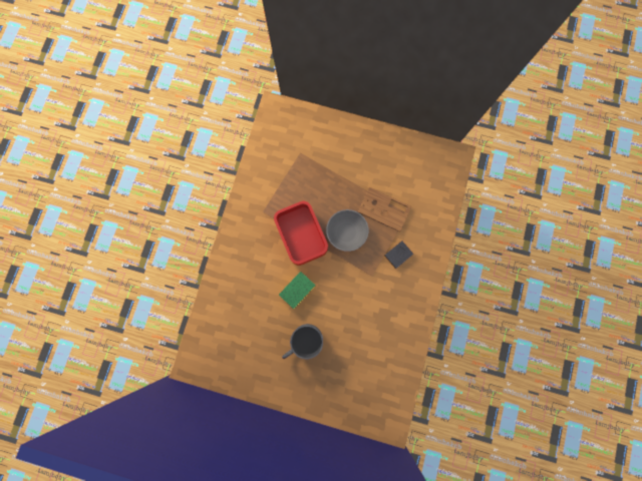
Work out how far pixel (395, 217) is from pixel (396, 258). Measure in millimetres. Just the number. 124
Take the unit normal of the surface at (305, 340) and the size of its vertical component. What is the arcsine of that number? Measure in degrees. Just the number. 90
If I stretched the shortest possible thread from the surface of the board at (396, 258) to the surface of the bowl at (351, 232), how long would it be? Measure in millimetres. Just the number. 74
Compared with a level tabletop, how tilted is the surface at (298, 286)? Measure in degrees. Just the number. 0
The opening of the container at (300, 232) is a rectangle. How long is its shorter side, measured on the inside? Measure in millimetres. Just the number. 102
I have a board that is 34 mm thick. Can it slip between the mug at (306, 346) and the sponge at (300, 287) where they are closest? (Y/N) Y
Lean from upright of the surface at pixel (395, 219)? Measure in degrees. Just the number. 90
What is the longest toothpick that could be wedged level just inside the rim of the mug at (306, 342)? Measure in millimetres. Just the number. 83
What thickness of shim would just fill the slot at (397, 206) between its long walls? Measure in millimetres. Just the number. 26
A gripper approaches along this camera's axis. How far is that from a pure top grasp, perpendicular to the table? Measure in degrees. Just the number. 9
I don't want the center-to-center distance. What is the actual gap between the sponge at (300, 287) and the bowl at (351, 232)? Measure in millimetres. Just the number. 120
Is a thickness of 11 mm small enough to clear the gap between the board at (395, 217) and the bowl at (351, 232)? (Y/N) Y
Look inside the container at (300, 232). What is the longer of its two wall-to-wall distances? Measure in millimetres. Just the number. 154
